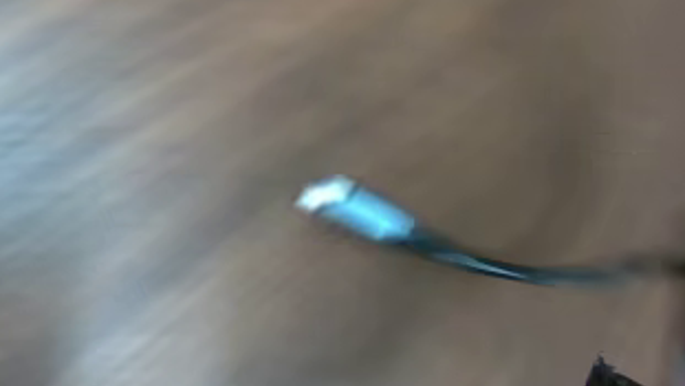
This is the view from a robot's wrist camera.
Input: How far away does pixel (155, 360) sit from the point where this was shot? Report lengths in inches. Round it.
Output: Approx. 7in
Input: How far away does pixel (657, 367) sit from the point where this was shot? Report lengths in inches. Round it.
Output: Approx. 10in
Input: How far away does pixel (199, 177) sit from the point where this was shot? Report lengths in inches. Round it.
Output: Approx. 8in
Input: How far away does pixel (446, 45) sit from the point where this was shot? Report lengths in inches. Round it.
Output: Approx. 9in
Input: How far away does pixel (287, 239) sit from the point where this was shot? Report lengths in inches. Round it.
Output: Approx. 8in
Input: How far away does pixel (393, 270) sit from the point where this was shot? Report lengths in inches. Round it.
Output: Approx. 9in
